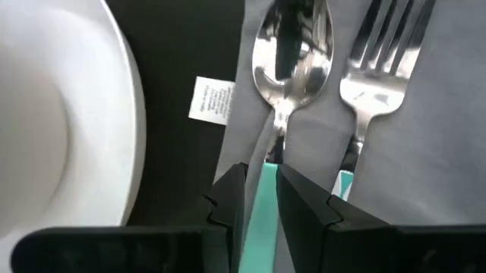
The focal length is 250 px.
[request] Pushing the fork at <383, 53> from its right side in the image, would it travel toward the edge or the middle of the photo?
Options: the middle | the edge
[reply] the middle
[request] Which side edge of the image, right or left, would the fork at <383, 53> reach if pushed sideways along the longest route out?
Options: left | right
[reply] left
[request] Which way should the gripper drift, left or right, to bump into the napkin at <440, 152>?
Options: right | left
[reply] right
